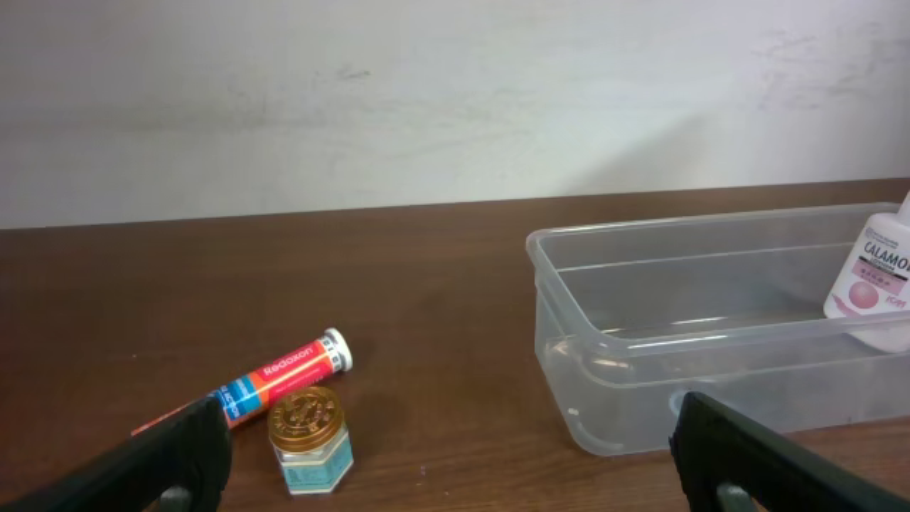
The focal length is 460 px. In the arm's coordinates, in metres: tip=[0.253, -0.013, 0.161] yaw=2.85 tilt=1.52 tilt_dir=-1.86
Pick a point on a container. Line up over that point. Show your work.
Container: pixel (680, 299)
Where the gripper would land: below the image
Gap right in the image ≈ 0.181 m
Gap up in the image ≈ 0.245 m
Image right, in the arm's axes = (cos(yaw), sin(yaw)) = (cos(2.85), sin(2.85)) = (-0.958, 0.287)
Image up, in the arm's axes = (-sin(yaw), cos(yaw)) = (-0.287, -0.958)
Move = gap right · image right + gap up · image up = 0.181 · (-0.958, 0.287) + 0.245 · (-0.287, -0.958) = (-0.244, -0.183) m
Goal = tip + move = (0.253, -0.013) + (-0.244, -0.183) = (0.009, -0.196) m
Length of the move = √((-0.244)² + (-0.183)²) = 0.305 m
Lined up before the move (within 0.02 m)? 0.305 ≥ 0.02, so no
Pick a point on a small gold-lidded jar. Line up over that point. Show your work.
Small gold-lidded jar: pixel (307, 431)
Where the gripper would land: below the image
Gap right in the image ≈ -0.079 m
Gap up in the image ≈ 0.100 m
Image right, in the arm's axes = (cos(yaw), sin(yaw)) = (cos(2.85), sin(2.85)) = (-0.958, 0.287)
Image up, in the arm's axes = (-sin(yaw), cos(yaw)) = (-0.287, -0.958)
Move = gap right · image right + gap up · image up = -0.079 · (-0.958, 0.287) + 0.100 · (-0.287, -0.958) = (0.047, -0.118) m
Goal = tip + move = (0.253, -0.013) + (0.047, -0.118) = (0.300, -0.131) m
Length of the move = √(0.047² + (-0.118)²) = 0.127 m
Lined up before the move (within 0.02 m)? 0.127 ≥ 0.02, so no
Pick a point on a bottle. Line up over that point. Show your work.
Bottle: pixel (870, 292)
Where the gripper would land: below the image
Gap right in the image ≈ 0.307 m
Gap up in the image ≈ 0.219 m
Image right, in the arm's axes = (cos(yaw), sin(yaw)) = (cos(2.85), sin(2.85)) = (-0.958, 0.287)
Image up, in the arm's axes = (-sin(yaw), cos(yaw)) = (-0.287, -0.958)
Move = gap right · image right + gap up · image up = 0.307 · (-0.958, 0.287) + 0.219 · (-0.287, -0.958) = (-0.357, -0.122) m
Goal = tip + move = (0.253, -0.013) + (-0.357, -0.122) = (-0.104, -0.135) m
Length of the move = √((-0.357)² + (-0.122)²) = 0.377 m
Lined up before the move (within 0.02 m)? 0.377 ≥ 0.02, so no
